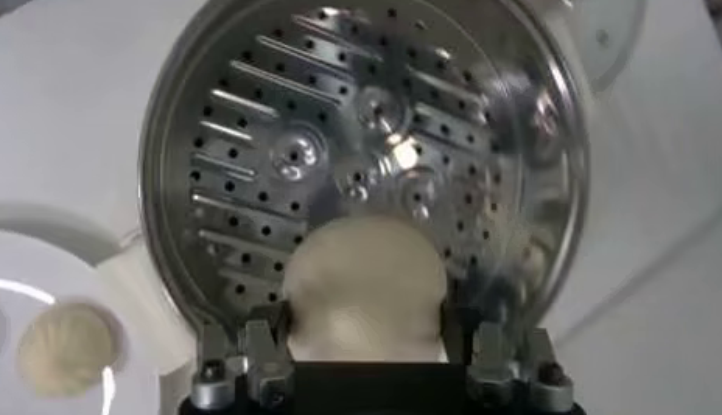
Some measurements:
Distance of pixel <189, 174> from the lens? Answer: 34.3 cm
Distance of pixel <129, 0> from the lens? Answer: 46.2 cm
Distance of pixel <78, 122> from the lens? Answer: 45.7 cm
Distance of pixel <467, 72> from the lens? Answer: 40.4 cm
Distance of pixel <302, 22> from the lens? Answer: 35.9 cm
